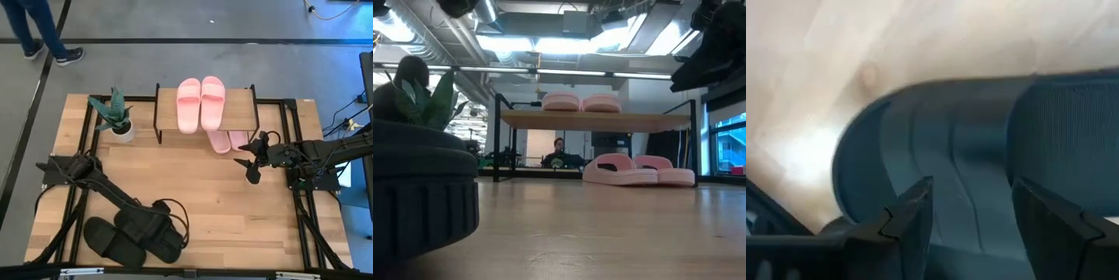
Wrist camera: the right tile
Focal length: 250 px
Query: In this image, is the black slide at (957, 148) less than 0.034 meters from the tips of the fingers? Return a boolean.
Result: true
